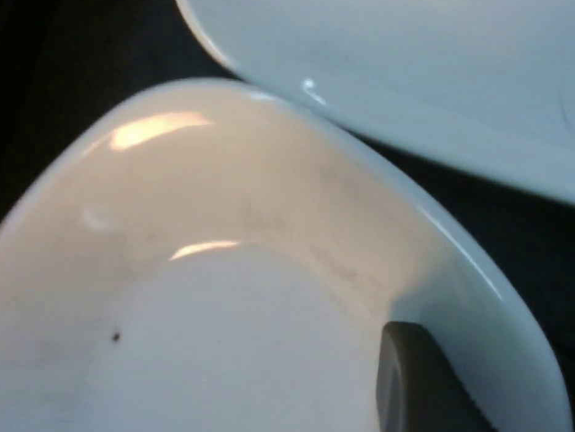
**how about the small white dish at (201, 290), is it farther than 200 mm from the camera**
No

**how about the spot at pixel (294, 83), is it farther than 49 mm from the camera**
Yes

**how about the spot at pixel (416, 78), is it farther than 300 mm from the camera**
No

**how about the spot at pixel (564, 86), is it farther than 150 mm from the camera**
No

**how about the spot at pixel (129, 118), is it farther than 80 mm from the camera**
Yes

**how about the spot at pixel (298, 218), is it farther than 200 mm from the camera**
No

